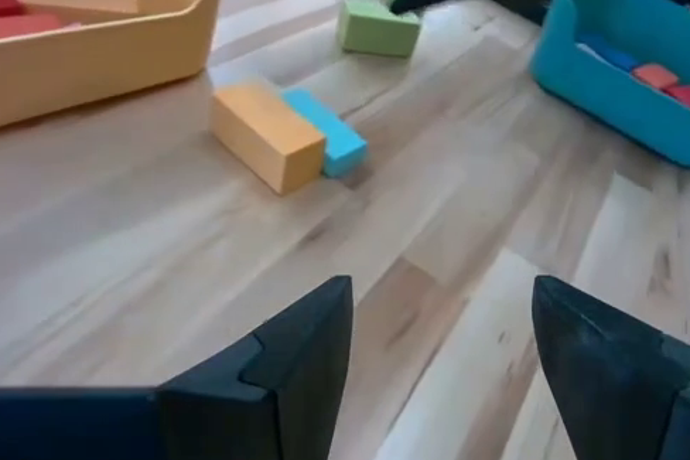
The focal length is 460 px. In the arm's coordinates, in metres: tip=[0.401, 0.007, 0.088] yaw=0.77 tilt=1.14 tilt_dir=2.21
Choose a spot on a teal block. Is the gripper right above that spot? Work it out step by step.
Teal block: pixel (344, 152)
Spot straight below the gripper: (360, 440)
Gap right in the picture ≈ -0.025 m
Gap up in the picture ≈ 0.148 m
Picture right, in the arm's axes = (cos(yaw), sin(yaw)) = (cos(0.77), sin(0.77)) = (0.718, 0.696)
Picture up, in the arm's axes = (-sin(yaw), cos(yaw)) = (-0.696, 0.718)
Move = gap right × picture right + gap up × picture up = -0.025 × (0.718, 0.696) + 0.148 × (-0.696, 0.718) = (-0.121, 0.089) m
Goal = tip + move = (0.401, 0.007) + (-0.121, 0.089) = (0.280, 0.096) m
Length of the move = √((-0.121)² + 0.089²) = 0.150 m
Lined up (within 0.02 m)? 0.150 ≥ 0.02, so no
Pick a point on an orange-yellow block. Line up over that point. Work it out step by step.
Orange-yellow block: pixel (269, 136)
Spot straight below the gripper: (360, 440)
Gap right in the picture ≈ -0.064 m
Gap up in the picture ≈ 0.129 m
Picture right, in the arm's axes = (cos(yaw), sin(yaw)) = (cos(0.77), sin(0.77)) = (0.718, 0.696)
Picture up, in the arm's axes = (-sin(yaw), cos(yaw)) = (-0.696, 0.718)
Move = gap right × picture right + gap up × picture up = -0.064 × (0.718, 0.696) + 0.129 × (-0.696, 0.718) = (-0.136, 0.048) m
Goal = tip + move = (0.401, 0.007) + (-0.136, 0.048) = (0.265, 0.055) m
Length of the move = √((-0.136)² + 0.048²) = 0.144 m
Lined up before moving (within 0.02 m)? 0.144 ≥ 0.02, so no
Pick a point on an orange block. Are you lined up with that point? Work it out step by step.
Orange block: pixel (655, 72)
Spot straight below the gripper: (360, 440)
Gap right in the picture ≈ 0.254 m
Gap up in the picture ≈ 0.345 m
Picture right, in the arm's axes = (cos(yaw), sin(yaw)) = (cos(0.77), sin(0.77)) = (0.718, 0.696)
Picture up, in the arm's axes = (-sin(yaw), cos(yaw)) = (-0.696, 0.718)
Move = gap right × picture right + gap up × picture up = 0.254 × (0.718, 0.696) + 0.345 × (-0.696, 0.718) = (-0.058, 0.424) m
Goal = tip + move = (0.401, 0.007) + (-0.058, 0.424) = (0.343, 0.431) m
Length of the move = √((-0.058)² + 0.424²) = 0.428 m
Lined up (within 0.02 m)? 0.428 ≥ 0.02, so no
